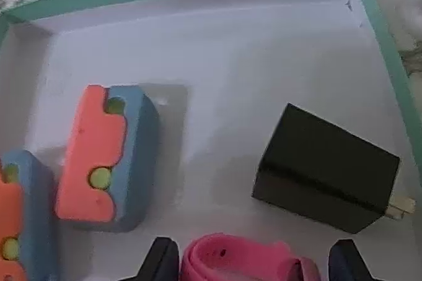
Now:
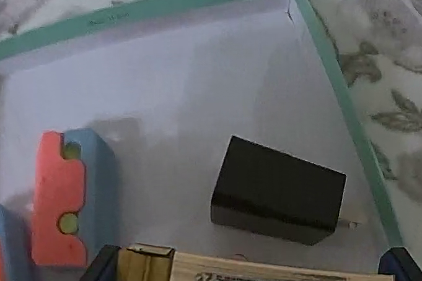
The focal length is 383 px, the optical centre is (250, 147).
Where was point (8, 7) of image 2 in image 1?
out of view
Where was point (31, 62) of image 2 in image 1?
[83, 21]
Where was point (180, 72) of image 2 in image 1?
[236, 46]
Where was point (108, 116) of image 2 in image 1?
[157, 80]
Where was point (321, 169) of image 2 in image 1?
[377, 150]
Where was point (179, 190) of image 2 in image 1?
[222, 161]
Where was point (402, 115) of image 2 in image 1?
out of view
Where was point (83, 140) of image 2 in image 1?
[129, 97]
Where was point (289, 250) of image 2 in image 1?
[330, 237]
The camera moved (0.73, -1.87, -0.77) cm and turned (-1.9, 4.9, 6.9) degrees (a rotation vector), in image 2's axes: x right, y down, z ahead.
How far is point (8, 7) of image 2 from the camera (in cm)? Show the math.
Match in image 1: out of view, so can't triangulate
Depth ≈ 24.7 cm
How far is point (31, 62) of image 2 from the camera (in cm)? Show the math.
Match in image 1: (83, 21)
Lens distortion: too large to triangulate
Depth ≈ 21.6 cm
